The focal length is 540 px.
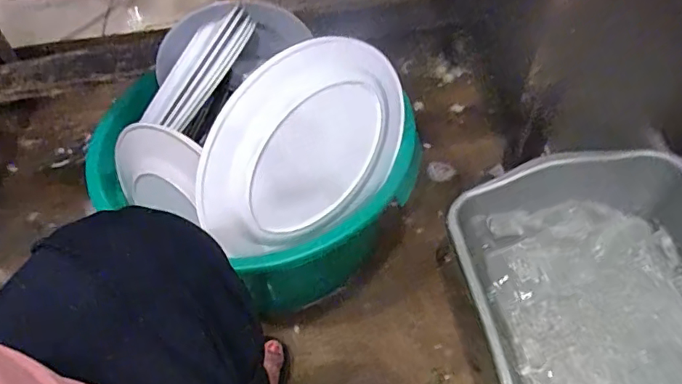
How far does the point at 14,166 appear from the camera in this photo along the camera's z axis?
100.1 cm

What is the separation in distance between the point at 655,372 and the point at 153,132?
64.5 cm

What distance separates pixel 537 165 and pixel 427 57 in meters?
0.413

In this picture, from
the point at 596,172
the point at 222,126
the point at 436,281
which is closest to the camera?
the point at 222,126

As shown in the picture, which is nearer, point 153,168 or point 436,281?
point 153,168

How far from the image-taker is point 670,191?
0.718m

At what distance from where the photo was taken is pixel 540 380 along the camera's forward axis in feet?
2.187

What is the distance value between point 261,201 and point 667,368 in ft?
1.653

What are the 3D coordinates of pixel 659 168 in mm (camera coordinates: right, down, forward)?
(400, -30, 706)

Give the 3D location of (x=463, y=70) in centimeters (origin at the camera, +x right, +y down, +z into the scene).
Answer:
(23.2, -23.2, 105.8)

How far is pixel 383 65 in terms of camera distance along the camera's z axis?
0.641 metres

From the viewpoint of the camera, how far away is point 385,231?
862 mm

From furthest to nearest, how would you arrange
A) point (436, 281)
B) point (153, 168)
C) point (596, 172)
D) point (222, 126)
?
1. point (436, 281)
2. point (596, 172)
3. point (153, 168)
4. point (222, 126)

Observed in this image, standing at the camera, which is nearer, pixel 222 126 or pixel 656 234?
pixel 222 126

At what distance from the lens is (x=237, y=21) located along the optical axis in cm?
61.4

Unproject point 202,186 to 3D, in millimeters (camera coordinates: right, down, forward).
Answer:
(-148, -5, 566)

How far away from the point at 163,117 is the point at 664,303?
649 millimetres

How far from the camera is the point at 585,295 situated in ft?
2.337

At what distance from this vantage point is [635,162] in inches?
27.86

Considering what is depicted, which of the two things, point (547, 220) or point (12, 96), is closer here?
point (547, 220)

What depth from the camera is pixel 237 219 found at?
1.932 feet

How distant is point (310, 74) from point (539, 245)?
0.410 m

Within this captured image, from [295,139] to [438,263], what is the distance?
34.2cm
